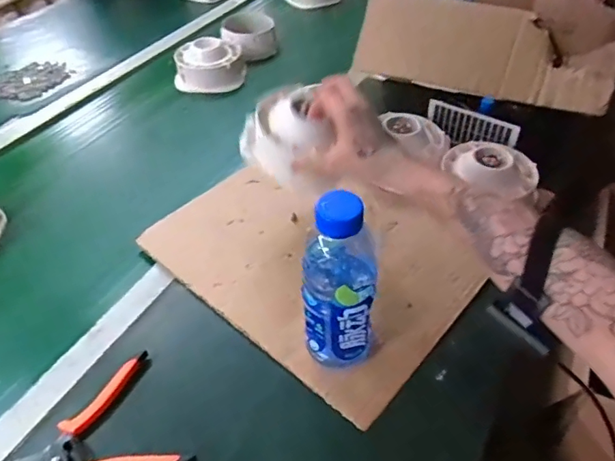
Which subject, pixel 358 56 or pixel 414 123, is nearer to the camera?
pixel 414 123

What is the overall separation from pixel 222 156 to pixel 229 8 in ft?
1.83

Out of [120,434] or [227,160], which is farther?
[227,160]

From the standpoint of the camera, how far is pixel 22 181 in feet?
2.62

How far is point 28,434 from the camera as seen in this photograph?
0.50 meters

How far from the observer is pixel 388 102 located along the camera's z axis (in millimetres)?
896

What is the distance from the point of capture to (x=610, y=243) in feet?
3.21

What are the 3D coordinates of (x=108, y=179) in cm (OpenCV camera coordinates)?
(-33.0, -8.6, 82.7)

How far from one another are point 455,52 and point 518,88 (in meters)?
0.13

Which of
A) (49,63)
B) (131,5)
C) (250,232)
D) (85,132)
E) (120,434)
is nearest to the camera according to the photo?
(120,434)

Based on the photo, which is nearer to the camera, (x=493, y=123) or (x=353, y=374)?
(x=353, y=374)

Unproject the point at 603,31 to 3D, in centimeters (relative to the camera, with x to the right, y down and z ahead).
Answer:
(48.0, -32.3, 77.8)

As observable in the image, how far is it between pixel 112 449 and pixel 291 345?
19.9 centimetres

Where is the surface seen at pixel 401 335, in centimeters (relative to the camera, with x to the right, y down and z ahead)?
(10.3, 11.5, 53.8)

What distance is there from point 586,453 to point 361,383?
0.36 m

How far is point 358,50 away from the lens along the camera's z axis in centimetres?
90.4

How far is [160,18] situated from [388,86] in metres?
0.91

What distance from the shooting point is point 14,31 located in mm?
1160

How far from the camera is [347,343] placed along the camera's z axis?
487 mm

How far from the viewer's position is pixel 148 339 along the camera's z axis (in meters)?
0.57

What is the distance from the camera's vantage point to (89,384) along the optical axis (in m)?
0.53

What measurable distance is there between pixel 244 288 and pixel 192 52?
558 millimetres

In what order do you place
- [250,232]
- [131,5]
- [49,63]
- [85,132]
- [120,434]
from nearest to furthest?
[120,434] < [250,232] < [85,132] < [49,63] < [131,5]
